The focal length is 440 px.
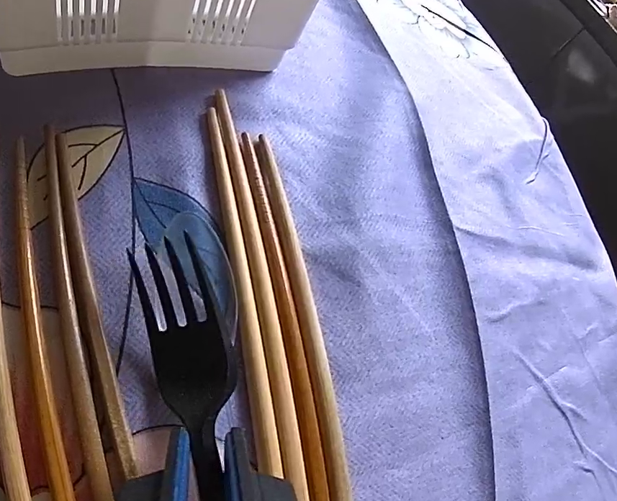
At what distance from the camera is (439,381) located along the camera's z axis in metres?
0.170

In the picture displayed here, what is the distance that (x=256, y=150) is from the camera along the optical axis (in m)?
0.180

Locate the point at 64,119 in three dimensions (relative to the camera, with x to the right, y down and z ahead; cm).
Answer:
(-9.2, -5.6, 15.2)

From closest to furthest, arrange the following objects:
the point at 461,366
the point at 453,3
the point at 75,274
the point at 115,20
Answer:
the point at 75,274
the point at 115,20
the point at 461,366
the point at 453,3

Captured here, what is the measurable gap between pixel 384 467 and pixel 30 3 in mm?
215

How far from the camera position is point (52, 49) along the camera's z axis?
0.148 m

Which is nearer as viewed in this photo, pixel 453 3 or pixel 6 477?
pixel 6 477

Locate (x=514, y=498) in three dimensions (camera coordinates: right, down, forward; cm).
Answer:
(10.2, 10.4, 16.4)

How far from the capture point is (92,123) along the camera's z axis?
0.512 feet

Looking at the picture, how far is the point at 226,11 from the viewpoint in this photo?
6.36 inches

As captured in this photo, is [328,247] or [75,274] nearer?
[75,274]

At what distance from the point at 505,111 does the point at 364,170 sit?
0.562 feet

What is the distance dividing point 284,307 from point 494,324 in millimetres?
108

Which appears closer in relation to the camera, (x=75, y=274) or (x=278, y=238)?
(x=75, y=274)

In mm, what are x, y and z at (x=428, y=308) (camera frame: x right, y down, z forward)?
(51, 23, 183)

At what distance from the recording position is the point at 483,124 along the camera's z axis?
0.269 metres

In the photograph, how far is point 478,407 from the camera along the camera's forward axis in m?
0.174

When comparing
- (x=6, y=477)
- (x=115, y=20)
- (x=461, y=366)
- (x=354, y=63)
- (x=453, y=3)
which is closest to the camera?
(x=6, y=477)

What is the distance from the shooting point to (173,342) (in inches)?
4.92

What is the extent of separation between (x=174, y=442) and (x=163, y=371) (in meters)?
0.027

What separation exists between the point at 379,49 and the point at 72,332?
0.234 meters

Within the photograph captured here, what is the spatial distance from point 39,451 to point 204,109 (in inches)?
5.76

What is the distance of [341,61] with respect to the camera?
23.6 centimetres
